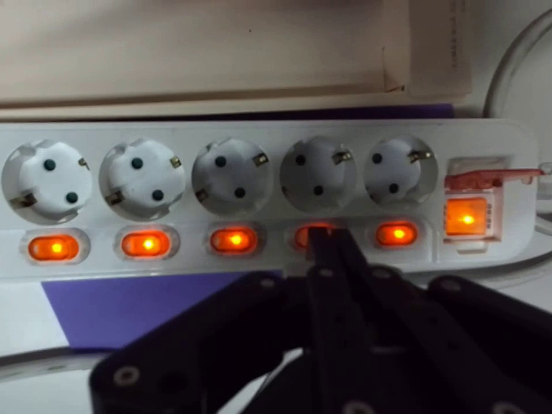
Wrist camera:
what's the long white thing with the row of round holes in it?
It's a power strip with round sockets.
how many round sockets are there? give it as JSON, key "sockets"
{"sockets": 5}
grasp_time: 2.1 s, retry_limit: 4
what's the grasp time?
The grasp time is 2.1 s.
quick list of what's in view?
A white power strip with lit orange switches, a beige cardboard-like piece, a purple sheet, some pale cables and a black gripper.
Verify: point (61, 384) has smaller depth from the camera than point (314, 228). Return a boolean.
false
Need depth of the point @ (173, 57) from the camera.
approx. 0.223 m
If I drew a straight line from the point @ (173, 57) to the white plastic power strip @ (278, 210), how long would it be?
approx. 0.100 m
